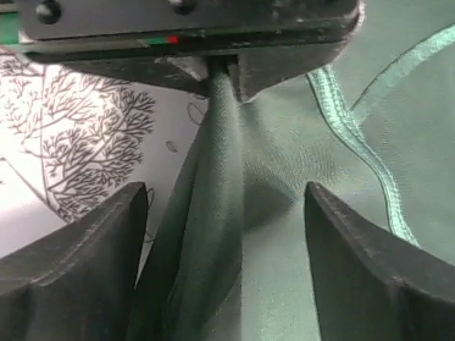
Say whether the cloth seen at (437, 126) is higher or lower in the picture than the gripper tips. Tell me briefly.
The cloth seen at (437, 126) is higher in the picture.
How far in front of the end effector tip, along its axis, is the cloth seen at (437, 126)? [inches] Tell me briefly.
That'd be 2.6 in.
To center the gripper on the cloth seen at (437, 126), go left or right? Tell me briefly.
right
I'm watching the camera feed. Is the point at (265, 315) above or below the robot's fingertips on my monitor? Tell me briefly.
The point at (265, 315) appears below the robot's fingertips in the picture.
